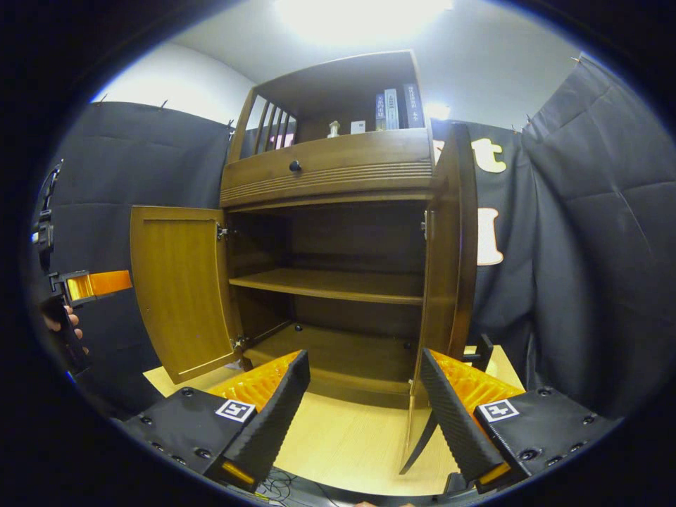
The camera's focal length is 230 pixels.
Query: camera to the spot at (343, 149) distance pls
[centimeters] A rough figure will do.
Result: 42 centimeters
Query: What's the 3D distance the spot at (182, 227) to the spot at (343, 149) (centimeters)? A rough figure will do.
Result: 46 centimeters
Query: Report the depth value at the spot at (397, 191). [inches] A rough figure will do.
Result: 16 inches
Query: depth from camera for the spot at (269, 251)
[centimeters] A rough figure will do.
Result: 81 centimeters
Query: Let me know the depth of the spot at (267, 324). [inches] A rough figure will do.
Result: 31 inches
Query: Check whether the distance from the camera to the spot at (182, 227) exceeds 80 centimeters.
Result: No
